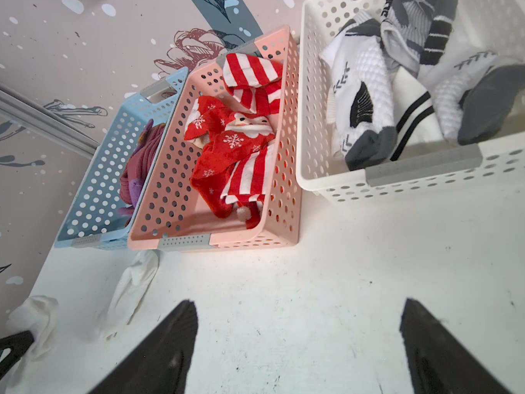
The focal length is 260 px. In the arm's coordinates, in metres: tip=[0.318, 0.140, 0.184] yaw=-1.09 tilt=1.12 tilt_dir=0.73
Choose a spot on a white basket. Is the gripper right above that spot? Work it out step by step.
White basket: at (422, 168)
Spot straight below the gripper: (389, 337)
Gap right in the picture: about 0.057 m
Gap up in the picture: about 0.097 m
Picture right, in the arm's axes = (cos(yaw), sin(yaw)) = (cos(-1.09), sin(-1.09)) = (0.462, -0.887)
Picture up, in the arm's axes = (-sin(yaw), cos(yaw)) = (0.887, 0.462)
Move = gap right * picture right + gap up * picture up = 0.057 * (0.462, -0.887) + 0.097 * (0.887, 0.462) = (0.112, -0.006) m
New position = tip + move = (0.318, 0.140) + (0.112, -0.006) = (0.430, 0.134) m
Length of the move = sqrt(0.112^2 + (-0.006)^2) = 0.112 m
Lined up (within 0.02 m)? 0.112 >= 0.02, so no
